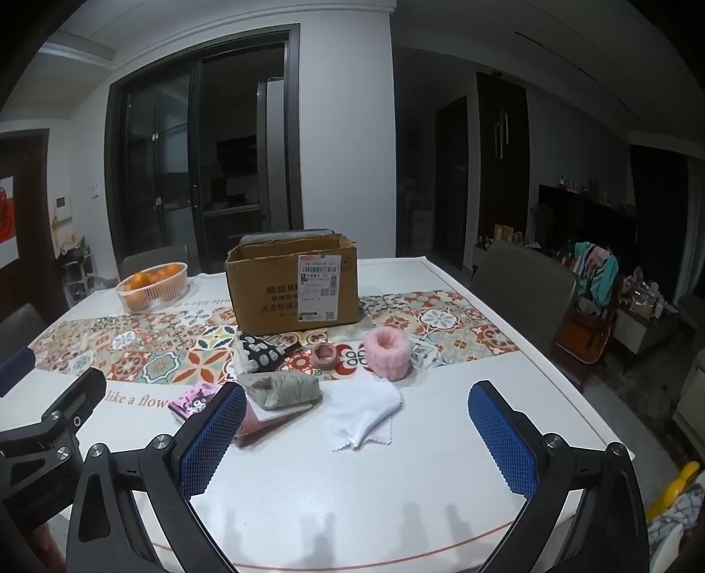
depth from camera for the spot at <453, 521>

Estimated at 0.18 metres.

closer to camera: the spot at <433, 258> or the spot at <196, 344>?

The spot at <196, 344> is closer.

what's the real distance the spot at <196, 344> to the spot at <143, 213>

1.81 metres or so.

How far is the spot at <380, 206> from where the picture was taken?

1.62 metres, roughly.

